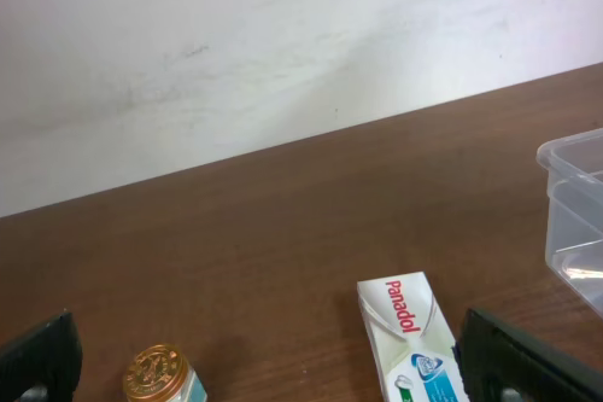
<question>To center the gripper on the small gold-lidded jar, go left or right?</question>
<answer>Left, I think.</answer>
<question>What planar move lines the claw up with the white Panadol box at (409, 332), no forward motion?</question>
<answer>Needs 8.8cm right and 11.8cm down to point at the white Panadol box.</answer>
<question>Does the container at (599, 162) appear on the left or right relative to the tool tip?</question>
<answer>Right, as far as I can tell.</answer>
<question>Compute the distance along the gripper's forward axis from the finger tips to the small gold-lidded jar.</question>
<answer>8.6cm or so.</answer>
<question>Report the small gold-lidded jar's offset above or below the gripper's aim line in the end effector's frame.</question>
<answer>Should be 13.1cm down.</answer>
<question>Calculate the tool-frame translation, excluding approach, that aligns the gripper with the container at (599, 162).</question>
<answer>Aligning the claw with the container at (599, 162) in the gripper frame takes 23.4cm right and 3.0cm down.</answer>
